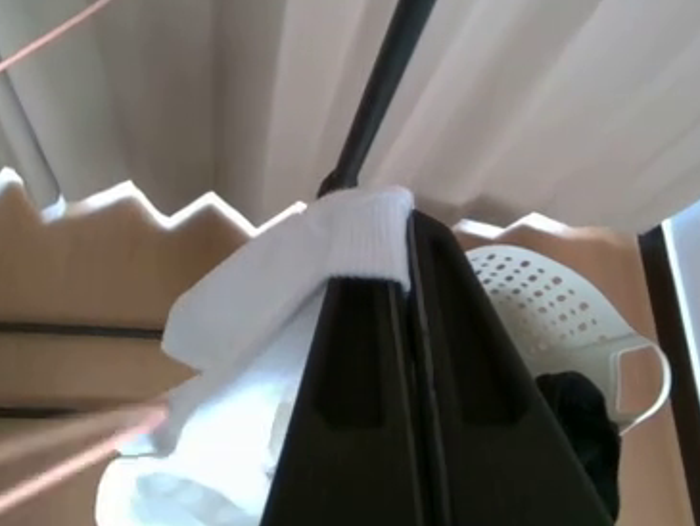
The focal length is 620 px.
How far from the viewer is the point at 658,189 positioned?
1.354m

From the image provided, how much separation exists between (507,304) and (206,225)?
2.230 ft

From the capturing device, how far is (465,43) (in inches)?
35.90

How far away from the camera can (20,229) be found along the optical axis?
4.238ft

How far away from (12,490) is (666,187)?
1.434 meters

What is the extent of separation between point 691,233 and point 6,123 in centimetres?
144.7

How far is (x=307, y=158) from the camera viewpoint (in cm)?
125.6

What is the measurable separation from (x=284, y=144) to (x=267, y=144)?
1.63 inches

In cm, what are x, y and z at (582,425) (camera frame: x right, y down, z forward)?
(38.0, 26.5, 102.1)

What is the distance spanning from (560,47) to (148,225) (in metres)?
0.904

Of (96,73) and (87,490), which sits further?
(87,490)

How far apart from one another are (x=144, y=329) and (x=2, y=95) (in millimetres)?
524

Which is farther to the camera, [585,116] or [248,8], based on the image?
[585,116]

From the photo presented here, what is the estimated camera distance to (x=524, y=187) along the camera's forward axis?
4.341ft

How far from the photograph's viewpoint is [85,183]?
1244 mm

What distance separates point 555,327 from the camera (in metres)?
1.279

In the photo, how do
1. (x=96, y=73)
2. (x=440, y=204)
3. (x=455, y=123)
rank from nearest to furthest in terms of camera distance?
(x=96, y=73) → (x=455, y=123) → (x=440, y=204)

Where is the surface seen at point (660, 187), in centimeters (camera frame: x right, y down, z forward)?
(67.3, -16.4, 134.5)

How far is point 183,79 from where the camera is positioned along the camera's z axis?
99.9 centimetres

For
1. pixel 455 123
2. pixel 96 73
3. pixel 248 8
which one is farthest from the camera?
pixel 455 123

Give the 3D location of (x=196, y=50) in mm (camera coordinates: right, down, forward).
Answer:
(-236, -327, 955)

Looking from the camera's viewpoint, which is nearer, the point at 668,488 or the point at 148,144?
the point at 148,144

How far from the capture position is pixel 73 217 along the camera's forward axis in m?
1.327
